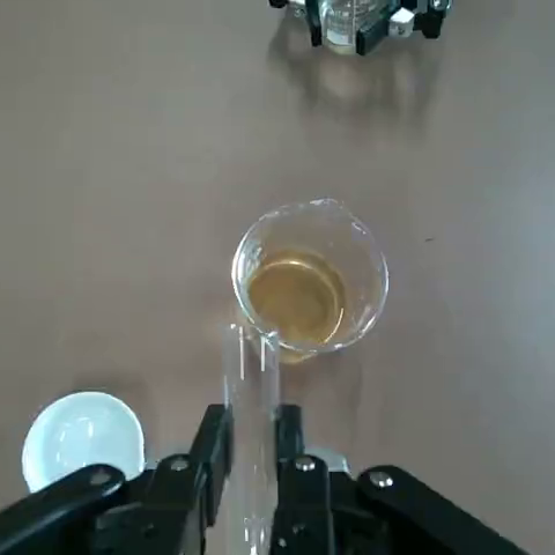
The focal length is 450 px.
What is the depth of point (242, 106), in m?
0.36
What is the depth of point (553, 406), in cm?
32.4
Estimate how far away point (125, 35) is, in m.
0.36
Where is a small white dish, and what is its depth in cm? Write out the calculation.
Location: (83, 438)
Edge pixels: (23, 446), (141, 429)
Apparent span = √((141 - 23)² + (446 - 429)²) = 119 px
Real span ≈ 6.6 cm
Distance from the camera = focal length × real span / apparent span = 450 × 6.6 / 119 = 25.0 cm
